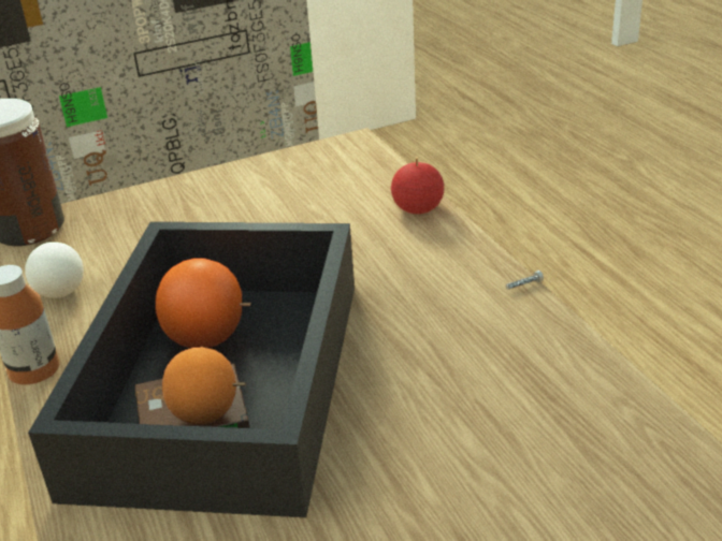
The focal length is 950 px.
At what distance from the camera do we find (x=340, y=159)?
1186 mm

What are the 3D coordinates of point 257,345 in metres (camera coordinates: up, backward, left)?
(-0.069, -0.875, 0.096)

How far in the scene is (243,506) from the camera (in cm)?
70.3

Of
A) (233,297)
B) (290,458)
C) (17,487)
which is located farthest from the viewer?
(17,487)

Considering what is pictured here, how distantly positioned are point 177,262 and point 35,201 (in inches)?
8.15

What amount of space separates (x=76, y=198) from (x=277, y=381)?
26.74 inches

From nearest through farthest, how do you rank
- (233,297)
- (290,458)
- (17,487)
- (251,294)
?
(290,458), (233,297), (251,294), (17,487)

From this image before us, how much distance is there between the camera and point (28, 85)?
127.1 centimetres

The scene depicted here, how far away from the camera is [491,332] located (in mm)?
876

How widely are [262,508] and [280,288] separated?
0.948 feet

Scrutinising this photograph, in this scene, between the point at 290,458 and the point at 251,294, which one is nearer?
the point at 290,458

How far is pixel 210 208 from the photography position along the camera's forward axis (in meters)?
1.100

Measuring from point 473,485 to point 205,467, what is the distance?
20.2 cm

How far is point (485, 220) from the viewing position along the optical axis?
267.7 centimetres

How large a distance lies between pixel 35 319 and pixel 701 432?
565 millimetres

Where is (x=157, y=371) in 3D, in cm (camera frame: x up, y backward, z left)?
(-9.2, -85.0, 18.4)

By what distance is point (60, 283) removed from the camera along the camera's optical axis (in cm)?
93.4

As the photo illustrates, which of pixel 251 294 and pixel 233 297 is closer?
pixel 233 297

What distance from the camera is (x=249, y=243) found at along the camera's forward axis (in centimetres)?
91.7

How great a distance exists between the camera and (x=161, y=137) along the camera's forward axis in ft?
4.553

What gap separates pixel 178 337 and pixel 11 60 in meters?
0.609

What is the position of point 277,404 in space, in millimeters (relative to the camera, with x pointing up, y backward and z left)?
(-114, -805, 71)

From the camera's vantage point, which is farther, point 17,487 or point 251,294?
point 17,487
